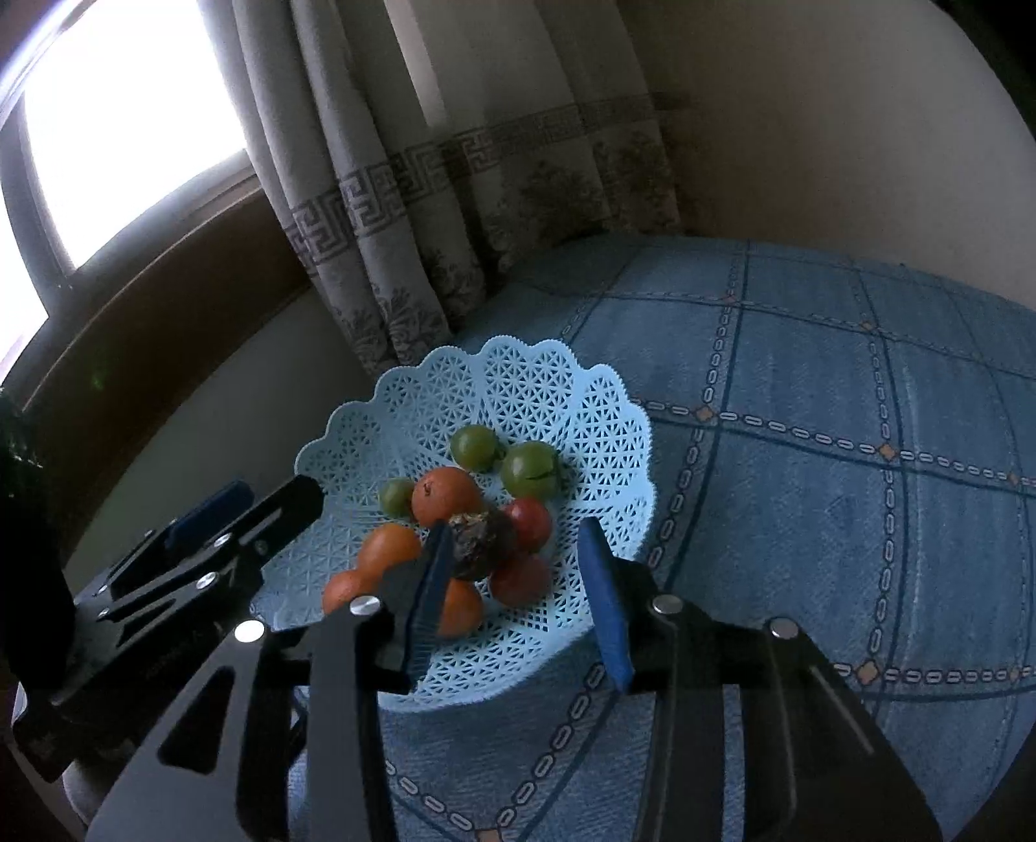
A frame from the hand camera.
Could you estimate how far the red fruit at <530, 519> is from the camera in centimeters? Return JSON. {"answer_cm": 19.1}
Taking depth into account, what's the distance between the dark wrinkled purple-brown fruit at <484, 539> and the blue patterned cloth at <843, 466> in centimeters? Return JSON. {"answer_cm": 20.1}
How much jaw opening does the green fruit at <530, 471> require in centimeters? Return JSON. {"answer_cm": 3.2}
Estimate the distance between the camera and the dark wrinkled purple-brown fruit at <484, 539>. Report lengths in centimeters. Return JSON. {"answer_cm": 16.3}
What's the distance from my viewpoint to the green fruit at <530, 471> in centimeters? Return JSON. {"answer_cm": 20.4}
